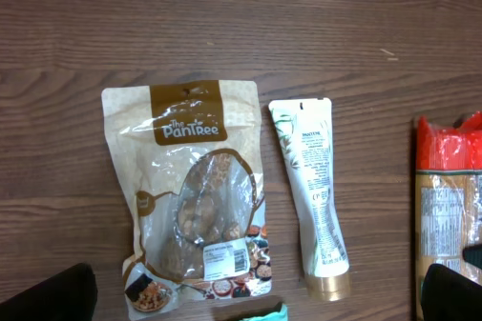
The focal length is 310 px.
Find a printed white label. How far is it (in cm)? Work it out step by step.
Position in the image: (226, 255)
Endpoints: (204, 264), (248, 255)
Span in pixels = √((248 - 204)² + (264 - 255)²) = 45 px
Actual span ≈ 4.6 cm
Distance from the camera = focal length × actual span / span in pixels = 310 × 4.6 / 45 = 31.7 cm
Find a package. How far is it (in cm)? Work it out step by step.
Position in the image: (181, 128)
Endpoints: (179, 84), (197, 299)
Span in pixels = √((197 - 179)² + (299 - 84)²) = 216 px
Actual span ≈ 21.6 cm
Distance from the camera = focal length × actual span / span in pixels = 310 × 21.6 / 216 = 31.0 cm
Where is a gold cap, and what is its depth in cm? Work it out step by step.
Position in the image: (327, 289)
Endpoints: (307, 289), (349, 285)
Span in pixels = √((349 - 307)² + (289 - 285)²) = 42 px
Actual span ≈ 4.3 cm
Distance from the camera = focal length × actual span / span in pixels = 310 × 4.3 / 42 = 31.7 cm
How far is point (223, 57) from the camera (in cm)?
33.1
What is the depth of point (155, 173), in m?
0.286
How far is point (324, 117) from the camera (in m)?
0.331
